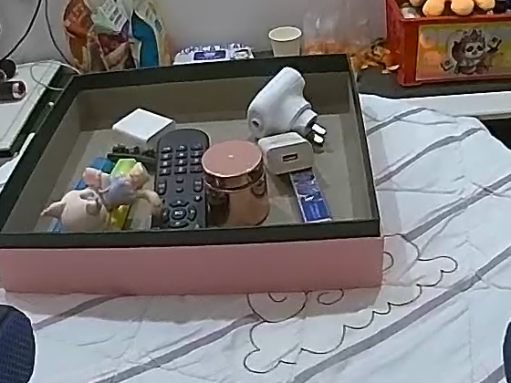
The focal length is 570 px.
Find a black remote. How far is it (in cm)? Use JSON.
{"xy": [182, 148], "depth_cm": 47.4}
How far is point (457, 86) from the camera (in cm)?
118.1
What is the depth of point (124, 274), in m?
0.374
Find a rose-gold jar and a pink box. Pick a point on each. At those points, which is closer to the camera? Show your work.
Rose-gold jar: at (237, 201), depth: about 41.8 cm
Pink box: at (277, 254), depth: about 35.6 cm
Compare the depths: 35.6 < 41.8
Closer to the camera: pink box
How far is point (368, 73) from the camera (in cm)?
125.0
